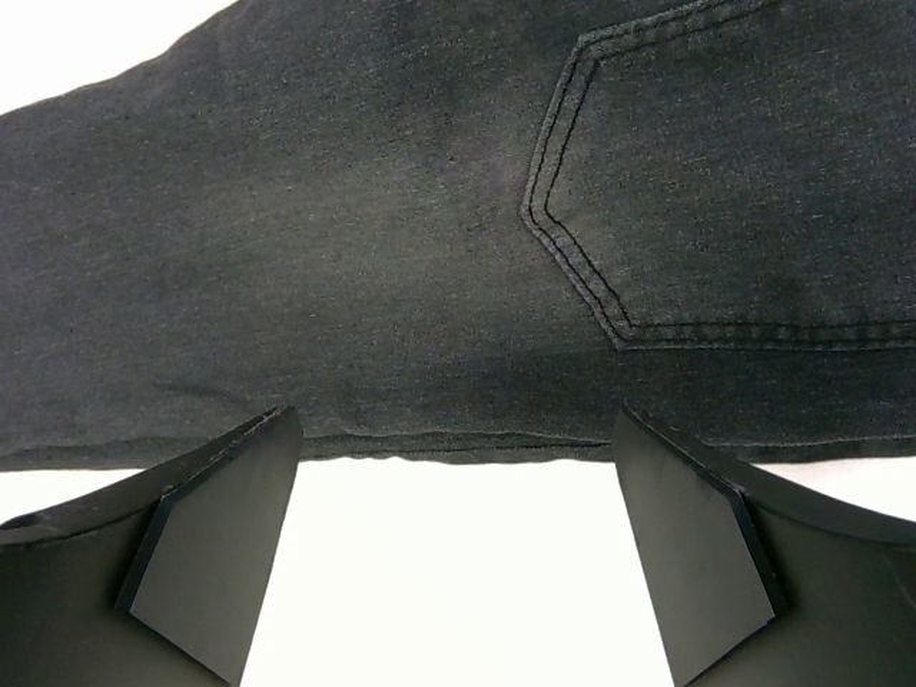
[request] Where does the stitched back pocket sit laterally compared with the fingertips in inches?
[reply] Around 3.4 inches to the right.
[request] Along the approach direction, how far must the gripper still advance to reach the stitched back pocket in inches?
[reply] Something like 2.8 inches.
